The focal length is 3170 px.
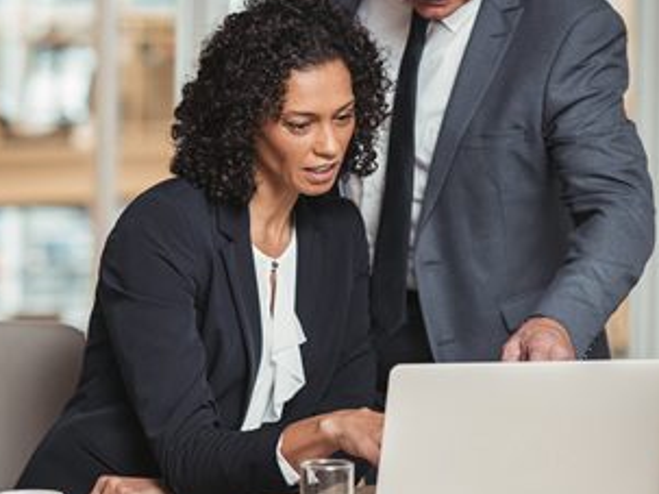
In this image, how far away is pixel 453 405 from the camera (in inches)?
142

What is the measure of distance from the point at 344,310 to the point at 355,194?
0.45 meters

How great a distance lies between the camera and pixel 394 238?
15.5 feet

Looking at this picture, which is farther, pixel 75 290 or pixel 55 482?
pixel 75 290

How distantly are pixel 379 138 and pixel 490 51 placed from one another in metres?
0.21

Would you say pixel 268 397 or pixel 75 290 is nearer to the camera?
pixel 268 397

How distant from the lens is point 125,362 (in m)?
4.13

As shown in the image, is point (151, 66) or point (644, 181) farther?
point (151, 66)

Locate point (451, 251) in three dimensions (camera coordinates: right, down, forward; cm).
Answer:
(18, 1, 470)

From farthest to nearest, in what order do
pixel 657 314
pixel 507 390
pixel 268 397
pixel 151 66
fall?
pixel 151 66, pixel 657 314, pixel 268 397, pixel 507 390

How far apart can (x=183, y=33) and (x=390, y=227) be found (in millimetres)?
1879

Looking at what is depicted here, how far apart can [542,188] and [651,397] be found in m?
1.10

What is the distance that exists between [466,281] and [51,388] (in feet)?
2.49

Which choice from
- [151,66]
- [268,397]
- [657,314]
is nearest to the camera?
[268,397]

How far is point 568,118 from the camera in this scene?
4697mm

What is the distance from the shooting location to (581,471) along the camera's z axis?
375 centimetres

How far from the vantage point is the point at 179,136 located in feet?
14.2

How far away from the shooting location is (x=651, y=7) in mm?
7027

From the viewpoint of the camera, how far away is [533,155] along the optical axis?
475 cm

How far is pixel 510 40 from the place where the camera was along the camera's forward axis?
4714mm

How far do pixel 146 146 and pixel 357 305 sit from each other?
14.5 feet

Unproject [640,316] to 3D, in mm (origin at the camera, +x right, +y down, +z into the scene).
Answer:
(707, 158, 7209)

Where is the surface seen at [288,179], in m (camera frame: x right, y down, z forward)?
(-0.06, -0.09, 4.28)
